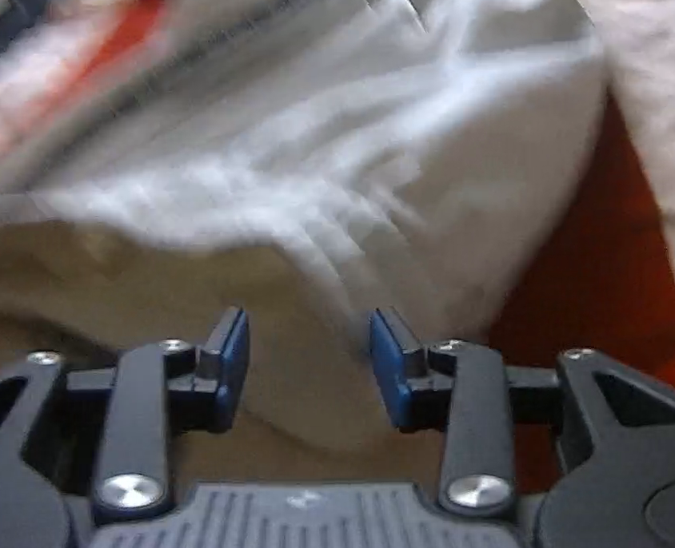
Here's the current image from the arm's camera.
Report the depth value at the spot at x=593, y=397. roughly 79 millimeters
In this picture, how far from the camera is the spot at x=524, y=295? roughly 243 millimeters
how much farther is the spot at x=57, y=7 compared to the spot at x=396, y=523 roughly 621 millimeters
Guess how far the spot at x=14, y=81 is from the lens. roughly 554 millimeters
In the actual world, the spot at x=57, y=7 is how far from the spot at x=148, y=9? roughly 174 millimeters
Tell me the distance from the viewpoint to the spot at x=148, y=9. roughly 618 millimeters
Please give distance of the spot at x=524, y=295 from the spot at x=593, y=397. roughly 170 millimeters
